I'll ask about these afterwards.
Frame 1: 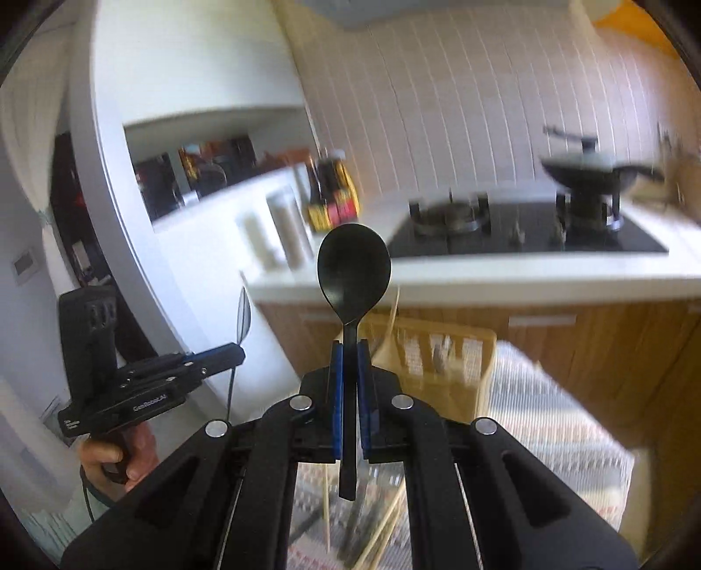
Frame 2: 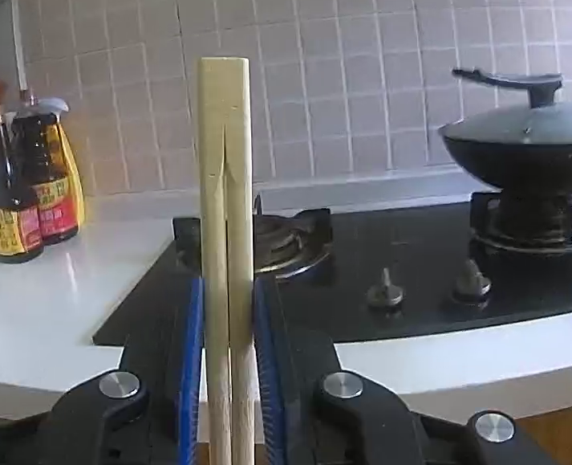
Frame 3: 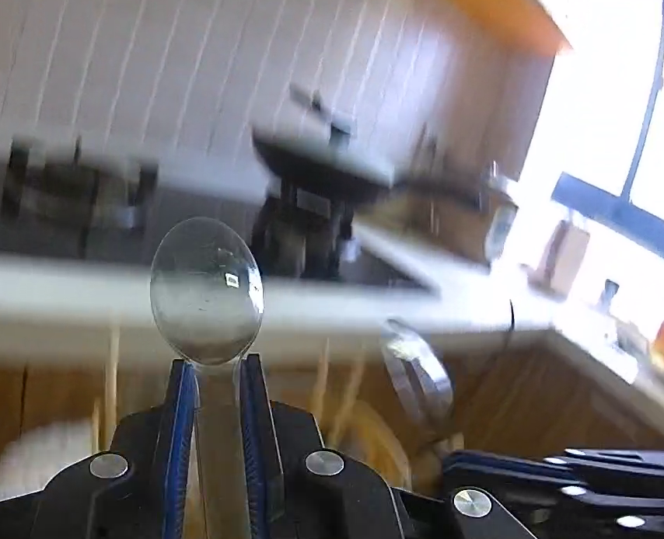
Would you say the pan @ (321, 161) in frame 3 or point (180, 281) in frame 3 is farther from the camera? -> the pan @ (321, 161) in frame 3
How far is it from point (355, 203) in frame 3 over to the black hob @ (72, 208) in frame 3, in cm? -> approx. 46.1 cm
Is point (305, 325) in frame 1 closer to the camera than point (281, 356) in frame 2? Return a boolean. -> false
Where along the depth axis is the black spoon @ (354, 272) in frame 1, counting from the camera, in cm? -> approx. 12.4 cm
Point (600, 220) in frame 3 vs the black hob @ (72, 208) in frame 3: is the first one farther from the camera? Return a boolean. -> true
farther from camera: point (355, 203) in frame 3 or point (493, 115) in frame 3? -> point (493, 115) in frame 3
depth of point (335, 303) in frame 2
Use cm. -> approx. 55.5 cm
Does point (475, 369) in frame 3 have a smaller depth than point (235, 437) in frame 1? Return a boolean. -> false
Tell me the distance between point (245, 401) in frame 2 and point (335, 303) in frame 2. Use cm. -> approx. 44.7 cm
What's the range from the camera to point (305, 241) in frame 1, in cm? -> approx. 65.9 cm
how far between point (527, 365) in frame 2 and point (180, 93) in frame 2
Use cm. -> approx. 77.3 cm
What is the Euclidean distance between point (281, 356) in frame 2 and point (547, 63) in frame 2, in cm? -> approx. 98.8 cm
